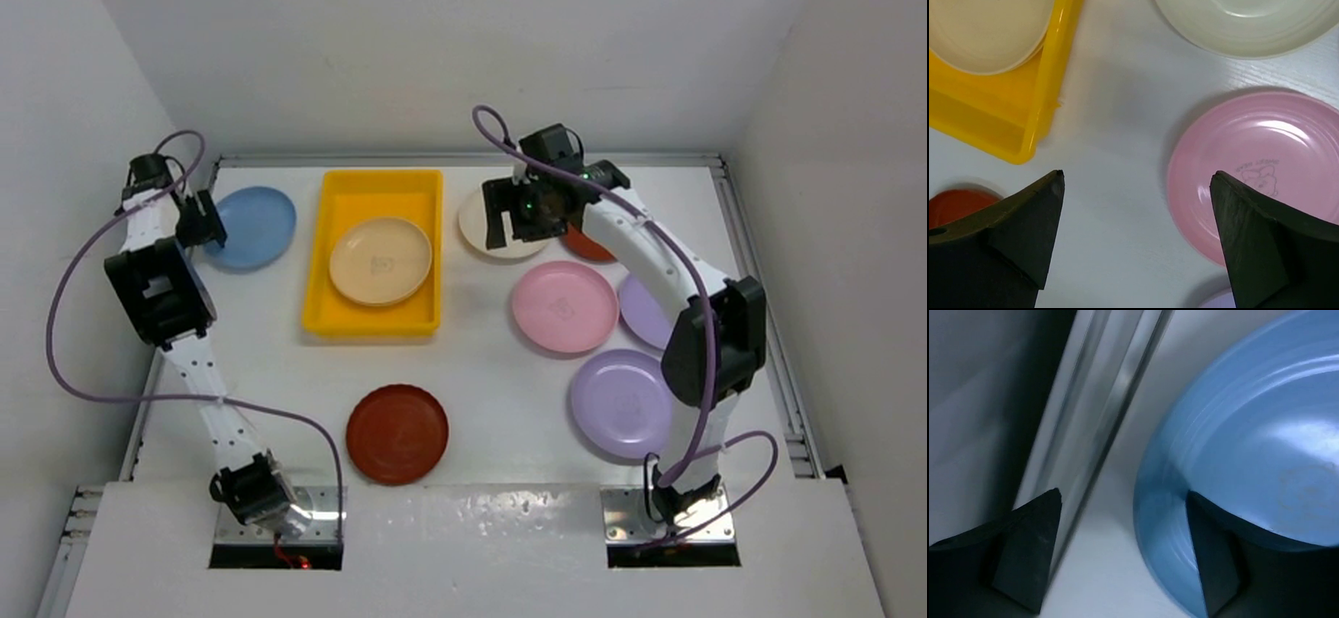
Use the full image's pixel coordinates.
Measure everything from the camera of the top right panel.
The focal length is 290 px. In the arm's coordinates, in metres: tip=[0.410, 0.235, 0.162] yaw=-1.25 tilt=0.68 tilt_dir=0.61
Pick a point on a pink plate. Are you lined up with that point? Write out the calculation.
Pink plate: at (1272, 167)
Going straight down, the gripper lands at: (1174, 119)
Offset right in the picture ≈ 0.103 m
Offset up in the picture ≈ -0.046 m
Picture right, in the arm's axes = (cos(yaw), sin(yaw)) = (cos(-1.25), sin(-1.25)) = (0.315, -0.949)
Picture up, in the arm's axes = (-sin(yaw), cos(yaw)) = (0.949, 0.315)
Move = offset right × picture right + offset up × picture up = 0.103 × (0.315, -0.949) + (-0.046) × (0.949, 0.315) = (-0.011, -0.112) m
New position = tip + move = (0.410, 0.235) + (-0.011, -0.112) = (0.399, 0.123) m
Distance to move = √((-0.011)² + (-0.112)²) = 0.113 m
Lined up (within 0.02 m)? 0.113 ≥ 0.02, so no
